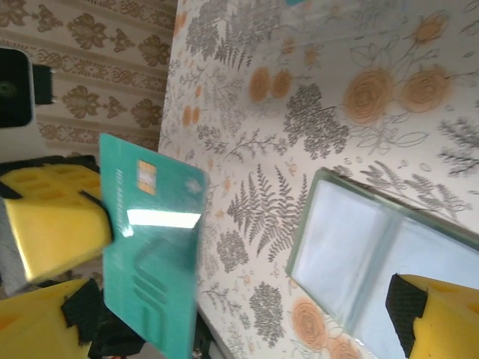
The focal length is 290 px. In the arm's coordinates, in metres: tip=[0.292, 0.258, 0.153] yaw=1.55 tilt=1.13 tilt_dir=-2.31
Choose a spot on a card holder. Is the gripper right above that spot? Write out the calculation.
Card holder: at (374, 254)
Spot straight below the gripper: (444, 263)
Offset right in the picture ≈ -0.042 m
Offset up in the picture ≈ 0.004 m
Picture right, in the arm's axes = (cos(yaw), sin(yaw)) = (cos(1.55), sin(1.55)) = (0.021, 1.000)
Picture up, in the arm's axes = (-sin(yaw), cos(yaw)) = (-1.000, 0.021)
Move = offset right × picture right + offset up × picture up = -0.042 × (0.021, 1.000) + 0.004 × (-1.000, 0.021) = (-0.005, -0.042) m
New position = tip + move = (0.292, 0.258) + (-0.005, -0.042) = (0.287, 0.216) m
Length of the move = √((-0.005)² + (-0.042)²) = 0.042 m
Lined up (within 0.02 m)? 0.042 ≥ 0.02, so no
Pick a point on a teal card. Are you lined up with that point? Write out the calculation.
Teal card: at (150, 247)
Spot straight below the gripper: (444, 263)
Offset right in the picture ≈ -0.029 m
Offset up in the picture ≈ 0.013 m
Picture right, in the arm's axes = (cos(yaw), sin(yaw)) = (cos(1.55), sin(1.55)) = (0.021, 1.000)
Picture up, in the arm's axes = (-sin(yaw), cos(yaw)) = (-1.000, 0.021)
Move = offset right × picture right + offset up × picture up = -0.029 × (0.021, 1.000) + 0.013 × (-1.000, 0.021) = (-0.014, -0.029) m
New position = tip + move = (0.292, 0.258) + (-0.014, -0.029) = (0.278, 0.229) m
Length of the move = √((-0.014)² + (-0.029)²) = 0.032 m
Lined up (within 0.02 m)? 0.032 ≥ 0.02, so no
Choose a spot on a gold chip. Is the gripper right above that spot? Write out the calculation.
Gold chip: at (146, 176)
Spot straight below the gripper: (444, 263)
Offset right in the picture ≈ -0.018 m
Offset up in the picture ≈ 0.038 m
Picture right, in the arm's axes = (cos(yaw), sin(yaw)) = (cos(1.55), sin(1.55)) = (0.021, 1.000)
Picture up, in the arm's axes = (-sin(yaw), cos(yaw)) = (-1.000, 0.021)
Move = offset right × picture right + offset up × picture up = -0.018 × (0.021, 1.000) + 0.038 × (-1.000, 0.021) = (-0.038, -0.017) m
New position = tip + move = (0.292, 0.258) + (-0.038, -0.017) = (0.254, 0.241) m
Length of the move = √((-0.038)² + (-0.017)²) = 0.042 m
Lined up (within 0.02 m)? 0.042 ≥ 0.02, so no
